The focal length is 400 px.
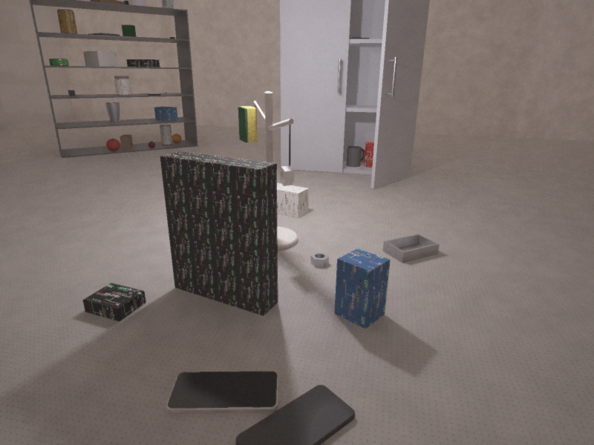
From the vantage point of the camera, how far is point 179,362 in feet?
2.075

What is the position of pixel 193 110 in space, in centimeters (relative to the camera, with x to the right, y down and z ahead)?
(-62.5, -67.4, 239.5)

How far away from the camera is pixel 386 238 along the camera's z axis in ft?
3.659

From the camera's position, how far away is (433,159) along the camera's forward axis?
2.161 meters

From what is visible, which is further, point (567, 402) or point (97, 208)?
point (97, 208)

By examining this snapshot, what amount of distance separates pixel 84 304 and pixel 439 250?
836 millimetres

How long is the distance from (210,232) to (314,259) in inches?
11.39

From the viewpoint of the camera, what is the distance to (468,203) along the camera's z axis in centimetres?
142.3

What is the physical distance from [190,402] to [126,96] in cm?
203.6

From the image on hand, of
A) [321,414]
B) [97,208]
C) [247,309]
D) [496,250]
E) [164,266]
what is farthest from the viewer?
[97,208]

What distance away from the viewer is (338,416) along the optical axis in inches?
20.69

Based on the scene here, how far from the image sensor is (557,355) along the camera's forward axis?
656 mm

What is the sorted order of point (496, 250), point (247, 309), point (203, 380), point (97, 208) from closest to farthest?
point (203, 380), point (247, 309), point (496, 250), point (97, 208)

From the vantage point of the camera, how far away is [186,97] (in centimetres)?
245.9

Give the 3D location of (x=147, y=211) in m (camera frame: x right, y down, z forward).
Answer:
(-0.496, -0.038, 1.316)

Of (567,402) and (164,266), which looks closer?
(567,402)

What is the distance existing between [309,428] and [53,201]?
1298 millimetres

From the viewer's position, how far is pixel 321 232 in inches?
45.37

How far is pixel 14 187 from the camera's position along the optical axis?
1569 millimetres

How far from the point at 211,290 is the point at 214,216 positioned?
0.163 meters

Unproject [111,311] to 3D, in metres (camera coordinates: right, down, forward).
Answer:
(-0.343, 0.165, 0.732)

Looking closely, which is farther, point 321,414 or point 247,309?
point 247,309

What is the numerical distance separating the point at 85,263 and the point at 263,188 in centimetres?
55.4
